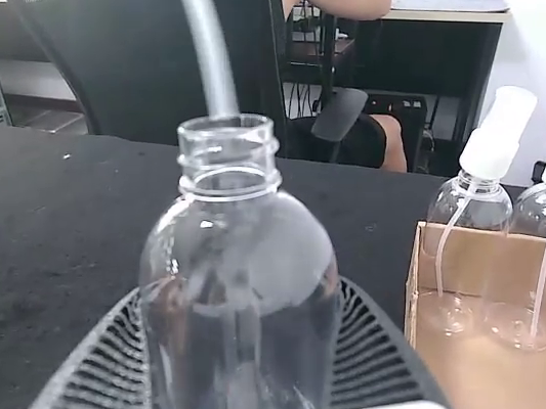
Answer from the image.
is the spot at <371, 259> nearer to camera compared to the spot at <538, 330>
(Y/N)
N

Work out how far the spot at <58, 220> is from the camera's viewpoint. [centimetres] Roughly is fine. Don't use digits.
Thirty-eight centimetres

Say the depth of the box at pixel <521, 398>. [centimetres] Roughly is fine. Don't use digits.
Twenty-four centimetres

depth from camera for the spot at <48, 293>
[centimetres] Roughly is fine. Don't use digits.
Thirty-one centimetres

